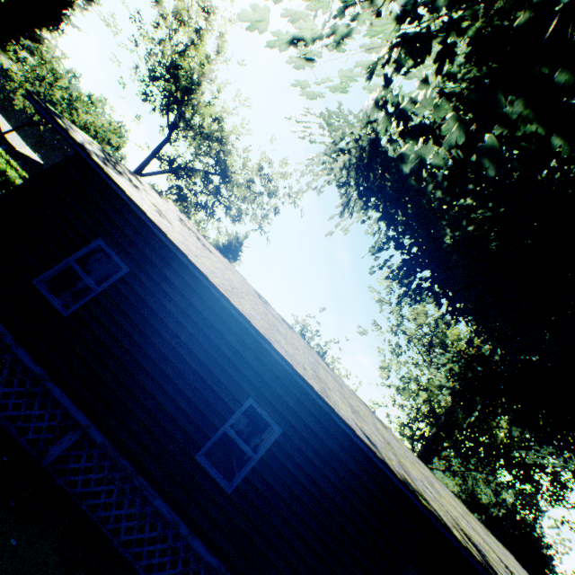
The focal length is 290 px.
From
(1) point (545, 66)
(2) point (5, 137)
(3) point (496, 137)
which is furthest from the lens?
(2) point (5, 137)

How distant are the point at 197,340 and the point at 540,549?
90.9 meters

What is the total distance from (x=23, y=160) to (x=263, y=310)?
285ft

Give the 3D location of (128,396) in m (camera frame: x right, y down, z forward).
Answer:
(-3.28, 2.25, 5.92)

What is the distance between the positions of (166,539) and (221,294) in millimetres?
6039

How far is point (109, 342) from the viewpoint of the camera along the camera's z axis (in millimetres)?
6098

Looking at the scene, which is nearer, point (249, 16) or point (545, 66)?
point (545, 66)

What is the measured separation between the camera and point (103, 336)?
6105 mm

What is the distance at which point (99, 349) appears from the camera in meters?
6.02

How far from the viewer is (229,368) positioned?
651 centimetres

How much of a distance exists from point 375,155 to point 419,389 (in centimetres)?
2285

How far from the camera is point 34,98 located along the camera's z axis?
5789 mm

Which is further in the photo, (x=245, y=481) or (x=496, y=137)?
(x=496, y=137)

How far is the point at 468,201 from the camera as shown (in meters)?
6.47

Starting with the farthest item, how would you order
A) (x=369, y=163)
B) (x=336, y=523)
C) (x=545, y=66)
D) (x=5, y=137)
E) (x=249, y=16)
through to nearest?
(x=5, y=137) → (x=369, y=163) → (x=336, y=523) → (x=249, y=16) → (x=545, y=66)

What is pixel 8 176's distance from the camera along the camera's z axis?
30.1 meters

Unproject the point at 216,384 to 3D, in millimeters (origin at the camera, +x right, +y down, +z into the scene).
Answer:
(-1581, 2138, 6363)

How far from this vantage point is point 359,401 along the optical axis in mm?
11133

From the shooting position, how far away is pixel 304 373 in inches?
231

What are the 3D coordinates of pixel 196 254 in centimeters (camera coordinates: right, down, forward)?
(-210, -76, 663)

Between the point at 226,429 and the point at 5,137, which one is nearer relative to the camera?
the point at 226,429

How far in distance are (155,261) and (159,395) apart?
2.99 metres

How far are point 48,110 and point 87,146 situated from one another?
0.89m
